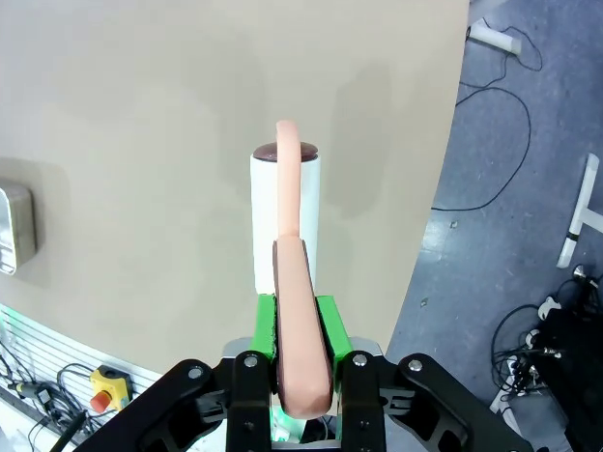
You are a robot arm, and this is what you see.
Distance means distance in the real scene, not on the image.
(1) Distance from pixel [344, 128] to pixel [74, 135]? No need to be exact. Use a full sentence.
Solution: Pixel [344, 128] lies at a distance from pixel [74, 135] of about 33 centimetres.
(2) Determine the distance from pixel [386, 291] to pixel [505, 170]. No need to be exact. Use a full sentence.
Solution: Taking depth into account, pixel [386, 291] and pixel [505, 170] are 105 centimetres apart.
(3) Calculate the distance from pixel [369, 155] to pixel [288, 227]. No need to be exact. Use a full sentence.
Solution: Pixel [288, 227] lies at a distance from pixel [369, 155] of about 18 centimetres.
